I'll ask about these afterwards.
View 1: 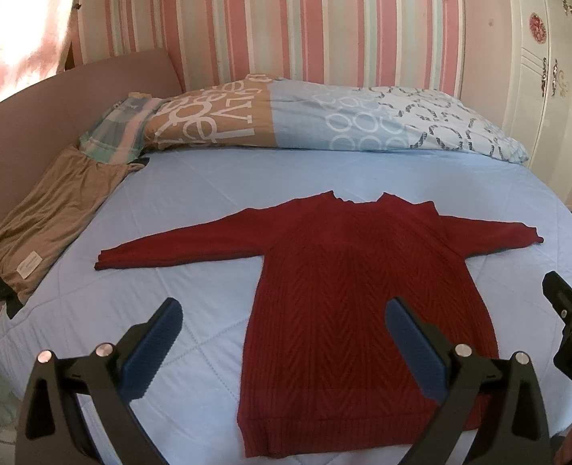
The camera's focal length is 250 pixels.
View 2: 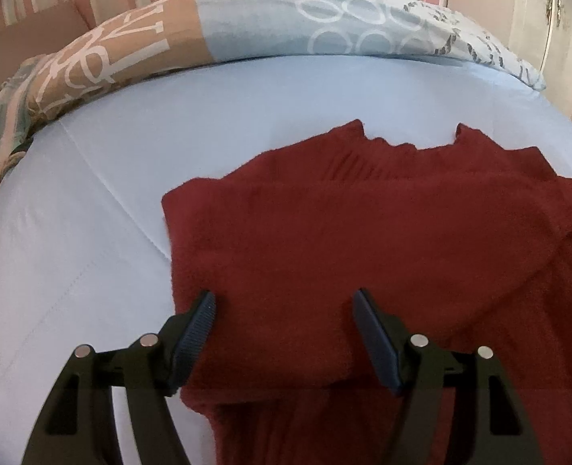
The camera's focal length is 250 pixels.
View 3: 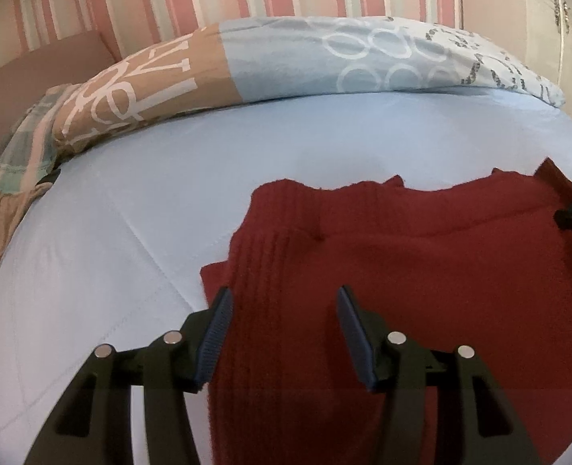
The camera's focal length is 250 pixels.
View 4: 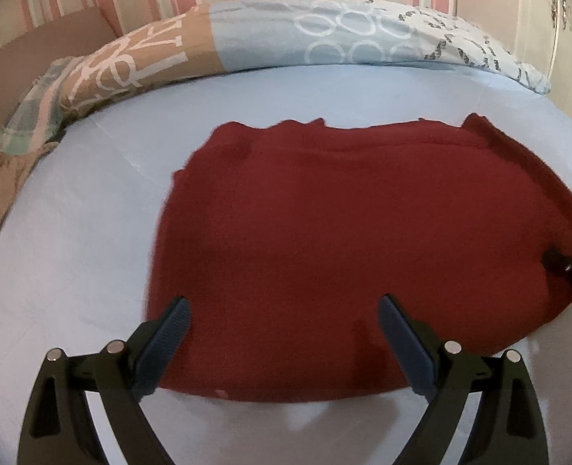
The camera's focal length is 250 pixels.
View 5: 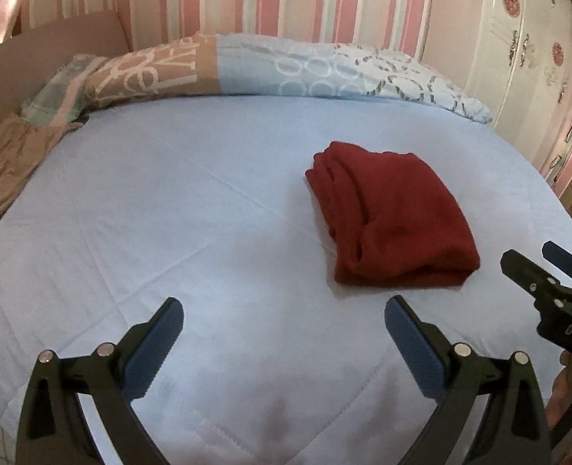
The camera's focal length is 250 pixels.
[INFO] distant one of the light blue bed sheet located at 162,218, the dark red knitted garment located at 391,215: the light blue bed sheet
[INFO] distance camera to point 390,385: 202 millimeters
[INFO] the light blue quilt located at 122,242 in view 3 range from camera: 231 millimeters
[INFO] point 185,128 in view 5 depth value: 543 millimeters
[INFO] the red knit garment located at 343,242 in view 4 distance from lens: 165 millimeters
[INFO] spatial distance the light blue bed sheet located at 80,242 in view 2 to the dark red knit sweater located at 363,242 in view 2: 235 millimeters
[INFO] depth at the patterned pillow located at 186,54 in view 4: 426 millimeters
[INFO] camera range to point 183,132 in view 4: 336 millimeters
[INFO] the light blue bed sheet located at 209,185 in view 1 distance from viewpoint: 687 millimeters
